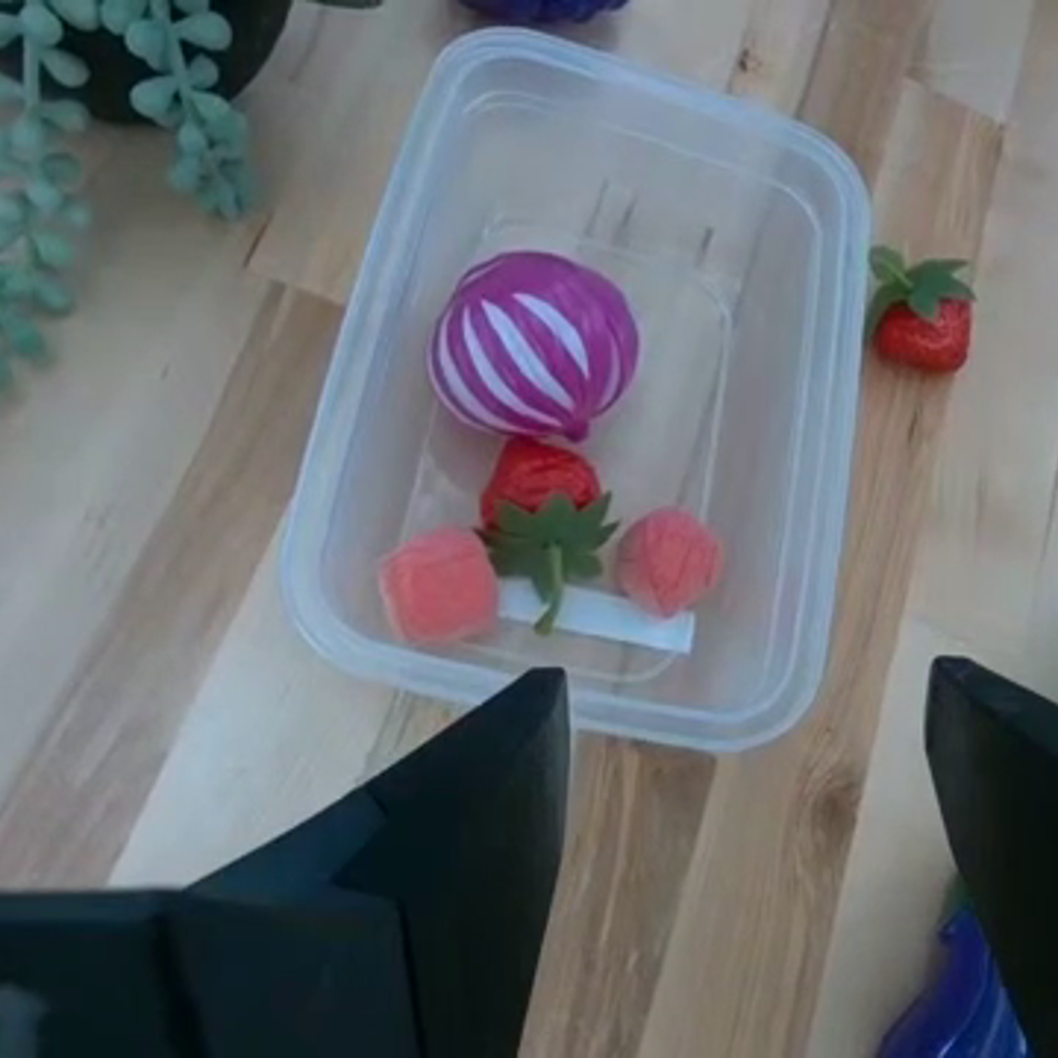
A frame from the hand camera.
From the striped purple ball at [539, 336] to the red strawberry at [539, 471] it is 3.4 cm.
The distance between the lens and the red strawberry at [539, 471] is 23.8 cm.
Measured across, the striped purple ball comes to 5.0 cm.
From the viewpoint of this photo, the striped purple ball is 22.5 cm away.
